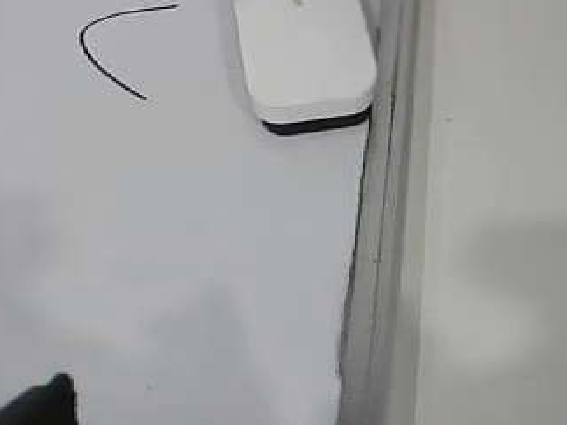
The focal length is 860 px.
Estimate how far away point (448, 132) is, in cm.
43.5
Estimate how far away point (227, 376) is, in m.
0.35
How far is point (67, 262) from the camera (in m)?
0.39
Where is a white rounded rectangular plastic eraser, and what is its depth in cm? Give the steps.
Pixel: (299, 11)
Edge pixels: (239, 39), (365, 19)
Apparent size = √((365 - 239)² + (39 - 19)²) = 128 px
Real size ≈ 6.4 cm
Distance = focal length × real size / apparent size = 860 × 6.4 / 128 = 43.0 cm
